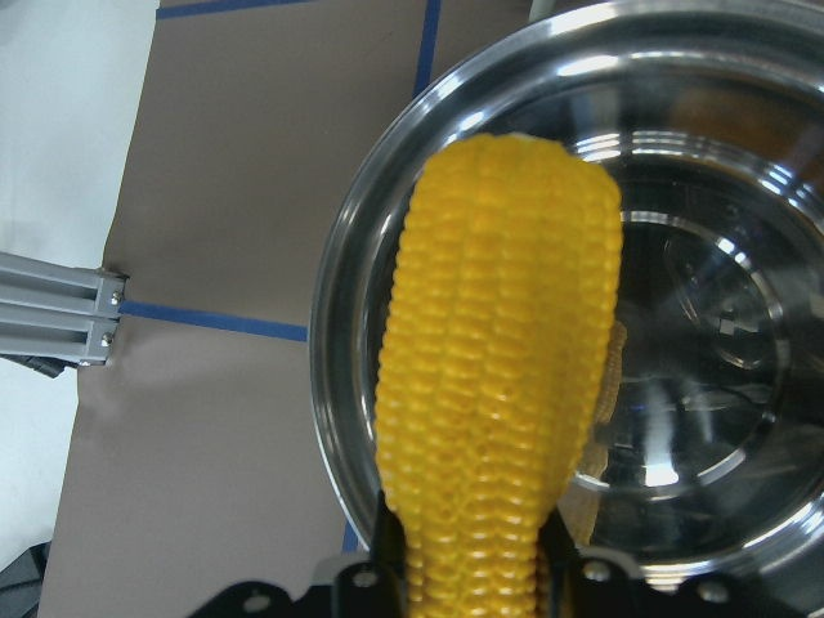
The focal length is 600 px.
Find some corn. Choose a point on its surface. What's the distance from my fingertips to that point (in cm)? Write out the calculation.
Where the fingertips would meet: at (461, 525), depth ≈ 16.0 cm
Corn: at (498, 322), depth ≈ 13.0 cm
Ahead = object depth - fingertip depth = 13.0 - 16.0 = -3.0 cm
Right of the fingertips ≈ 0.6 cm
Down from the fingertips ≈ -5.5 cm
Total distance = √(ahead² + right² + down²) = √((-3.0)² + 0.6² + (-5.5)²) = 6.3 cm
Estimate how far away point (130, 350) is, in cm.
43.1
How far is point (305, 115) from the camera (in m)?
0.408
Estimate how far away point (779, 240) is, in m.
0.257
